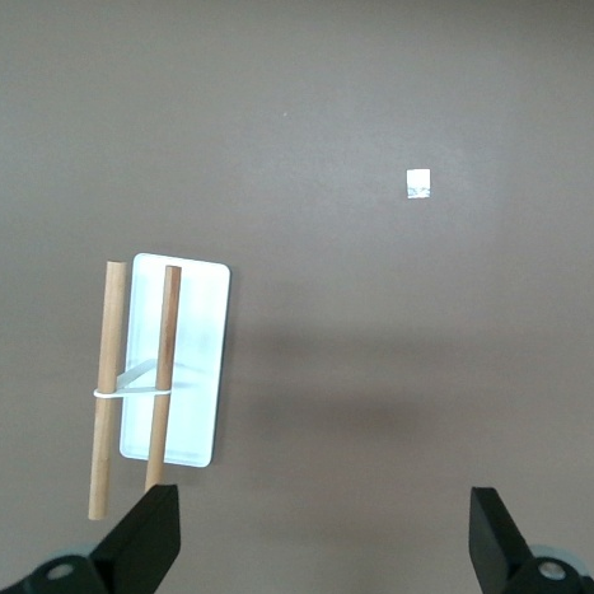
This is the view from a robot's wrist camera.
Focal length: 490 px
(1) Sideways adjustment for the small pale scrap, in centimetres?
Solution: Right 7.6 cm
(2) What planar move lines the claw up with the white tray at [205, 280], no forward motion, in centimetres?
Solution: Left 16.0 cm; up 6.2 cm
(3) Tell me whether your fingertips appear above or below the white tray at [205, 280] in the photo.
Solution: Below
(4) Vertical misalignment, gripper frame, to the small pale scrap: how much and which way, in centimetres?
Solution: Up 17.5 cm
